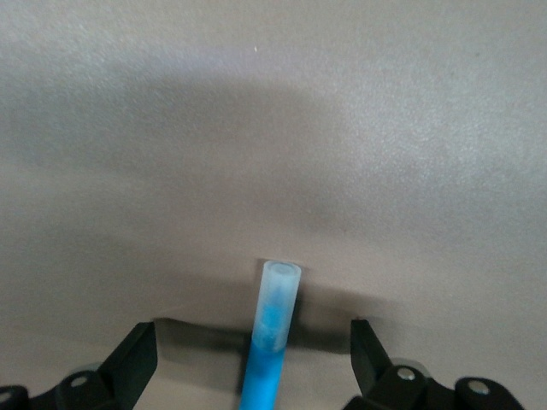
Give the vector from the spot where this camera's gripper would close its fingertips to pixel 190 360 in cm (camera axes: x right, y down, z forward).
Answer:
(-2.8, 1.1, -1.3)

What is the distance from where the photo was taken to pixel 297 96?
121 mm

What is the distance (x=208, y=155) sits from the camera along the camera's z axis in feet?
0.418

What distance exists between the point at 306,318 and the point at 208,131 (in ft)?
0.290

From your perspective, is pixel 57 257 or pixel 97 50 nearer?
pixel 97 50

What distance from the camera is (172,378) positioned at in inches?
6.04

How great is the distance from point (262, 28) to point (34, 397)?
0.142m

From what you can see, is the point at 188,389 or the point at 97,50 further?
the point at 188,389

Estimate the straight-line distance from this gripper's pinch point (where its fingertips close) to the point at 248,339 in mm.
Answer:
16

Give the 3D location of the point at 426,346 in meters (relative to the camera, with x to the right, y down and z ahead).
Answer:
(0.068, 0.063, 0.147)

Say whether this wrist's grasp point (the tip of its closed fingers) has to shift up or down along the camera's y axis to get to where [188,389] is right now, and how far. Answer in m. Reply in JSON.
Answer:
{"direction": "down", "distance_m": 0.026}

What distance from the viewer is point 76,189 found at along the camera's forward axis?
131 millimetres

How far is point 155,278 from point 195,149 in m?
0.058

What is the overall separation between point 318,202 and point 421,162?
0.139 ft

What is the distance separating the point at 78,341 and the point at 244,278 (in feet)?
0.272

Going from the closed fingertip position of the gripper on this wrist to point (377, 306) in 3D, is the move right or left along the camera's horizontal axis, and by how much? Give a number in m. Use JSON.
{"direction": "right", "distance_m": 0.055}

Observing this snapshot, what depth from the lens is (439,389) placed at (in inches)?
4.04

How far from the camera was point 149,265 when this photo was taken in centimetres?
13.9

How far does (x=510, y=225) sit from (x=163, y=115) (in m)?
0.144

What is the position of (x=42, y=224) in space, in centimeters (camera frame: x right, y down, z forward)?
(-9.6, 0.7, 13.5)

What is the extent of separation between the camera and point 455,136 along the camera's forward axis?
124 millimetres

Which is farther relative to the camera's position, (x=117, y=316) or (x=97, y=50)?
(x=117, y=316)

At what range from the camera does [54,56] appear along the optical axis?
0.119 metres

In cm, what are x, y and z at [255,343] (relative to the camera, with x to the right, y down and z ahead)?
(-0.9, 5.8, 13.9)

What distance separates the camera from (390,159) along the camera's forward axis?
12.7 centimetres
